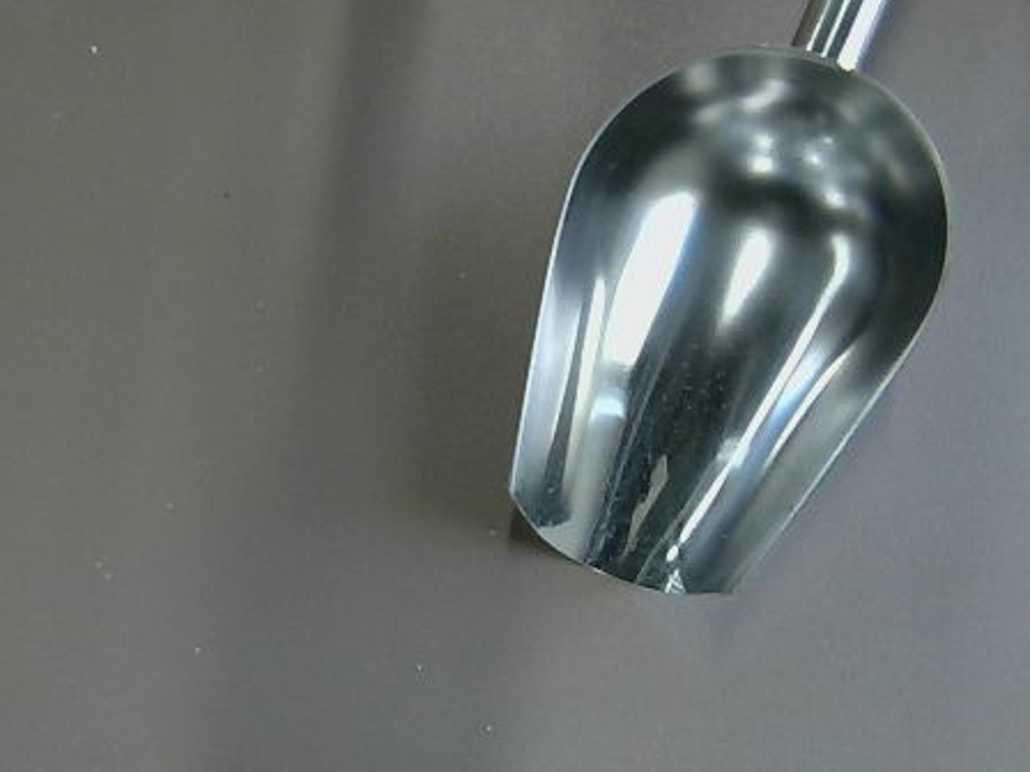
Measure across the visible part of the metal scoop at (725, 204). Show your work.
Real size ≈ 9.6 cm
Edges: (576, 167), (944, 259)
Size in pixels = √((944 - 576)² + (259 - 167)²) = 379 px
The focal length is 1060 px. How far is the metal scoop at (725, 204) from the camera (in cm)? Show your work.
Distance = focal length · real size / size in pixels = 1060 · 9.6 / 379 = 26.8 cm
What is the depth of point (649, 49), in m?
0.318
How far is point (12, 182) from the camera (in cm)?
33.6
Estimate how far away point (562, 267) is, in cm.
28.5
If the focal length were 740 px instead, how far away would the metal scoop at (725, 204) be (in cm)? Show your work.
Distance = focal length · real size / size in pixels = 740 · 9.6 / 379 = 18.7 cm
